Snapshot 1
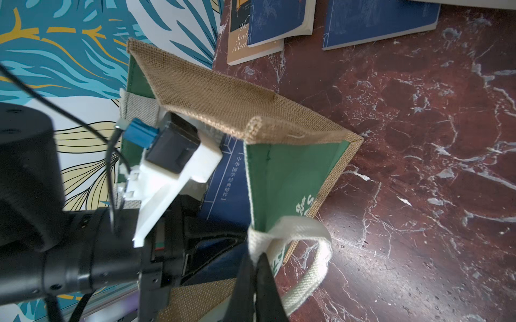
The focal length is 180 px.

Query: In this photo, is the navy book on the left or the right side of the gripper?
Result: Right
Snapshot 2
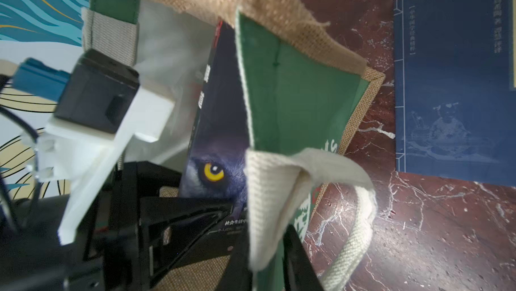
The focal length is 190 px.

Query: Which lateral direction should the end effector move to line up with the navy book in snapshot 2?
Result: Right
